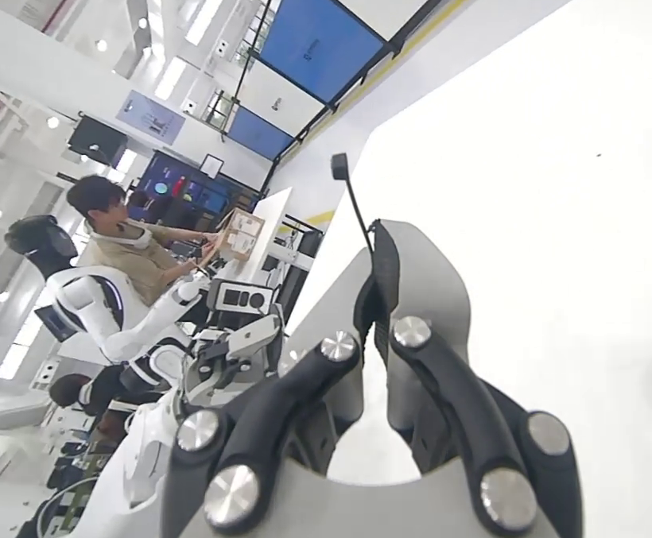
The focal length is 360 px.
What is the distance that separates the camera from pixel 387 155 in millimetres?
631

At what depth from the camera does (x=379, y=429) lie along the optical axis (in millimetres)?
387

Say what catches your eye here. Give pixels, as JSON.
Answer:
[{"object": "zip tie", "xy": [349, 193]}]

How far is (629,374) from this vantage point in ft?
0.595

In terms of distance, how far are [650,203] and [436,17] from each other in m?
2.736

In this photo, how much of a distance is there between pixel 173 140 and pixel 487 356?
4.049m

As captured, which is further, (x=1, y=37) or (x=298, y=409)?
(x=1, y=37)

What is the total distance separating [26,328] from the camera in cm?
507.8

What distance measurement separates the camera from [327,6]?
2507 mm

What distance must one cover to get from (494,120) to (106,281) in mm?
1498

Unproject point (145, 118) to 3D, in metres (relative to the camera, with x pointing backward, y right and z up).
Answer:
(-3.659, -1.607, 1.422)

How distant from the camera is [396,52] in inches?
103.78

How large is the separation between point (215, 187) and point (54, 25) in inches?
93.65

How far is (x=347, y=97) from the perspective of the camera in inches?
138.41

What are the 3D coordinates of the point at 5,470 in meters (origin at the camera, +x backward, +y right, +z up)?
(-4.558, -3.130, -2.024)

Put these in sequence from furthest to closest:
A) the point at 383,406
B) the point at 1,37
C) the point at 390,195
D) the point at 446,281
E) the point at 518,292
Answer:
the point at 1,37 → the point at 390,195 → the point at 383,406 → the point at 518,292 → the point at 446,281

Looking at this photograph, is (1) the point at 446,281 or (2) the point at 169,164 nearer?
(1) the point at 446,281

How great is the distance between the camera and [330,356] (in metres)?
0.084
